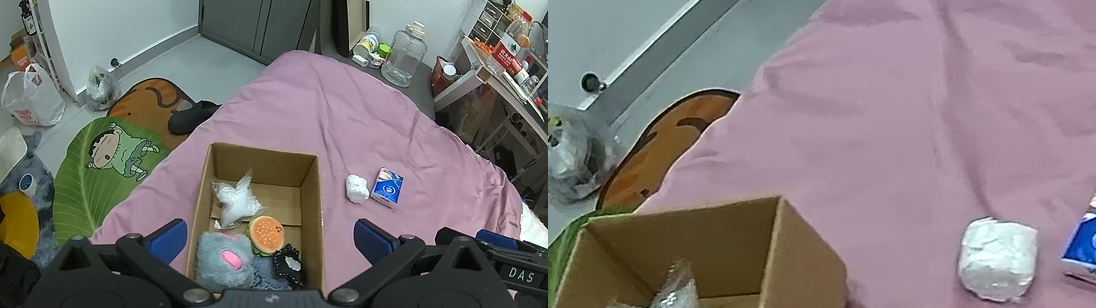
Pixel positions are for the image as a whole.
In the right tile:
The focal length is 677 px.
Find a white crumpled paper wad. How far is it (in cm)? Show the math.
Location: (999, 259)
Endpoints: (990, 302), (1004, 221)
Size in pixels = √((1004 - 990)² + (302 - 221)²) = 82 px
Physical size ≈ 4.6 cm
Distance from the camera = focal length · physical size / size in pixels = 677 · 4.6 / 82 = 38.0 cm
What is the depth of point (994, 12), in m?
0.535
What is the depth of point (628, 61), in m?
1.435
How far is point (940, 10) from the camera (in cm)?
55.2
